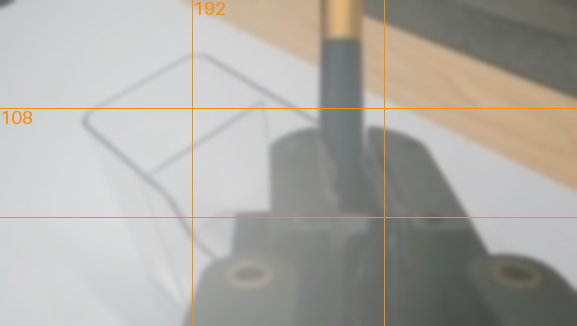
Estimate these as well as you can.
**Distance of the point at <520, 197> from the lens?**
32.1 cm.

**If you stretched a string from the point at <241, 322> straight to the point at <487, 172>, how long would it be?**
29.6 cm.

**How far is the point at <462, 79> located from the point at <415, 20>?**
128.2 cm.

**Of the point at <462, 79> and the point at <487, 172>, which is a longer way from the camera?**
The point at <462, 79>.

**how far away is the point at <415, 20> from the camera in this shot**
164.9 cm.

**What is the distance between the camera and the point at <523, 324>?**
6.2 cm.

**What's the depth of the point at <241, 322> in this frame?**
6.3 cm.

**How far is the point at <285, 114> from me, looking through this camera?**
23.3 cm.

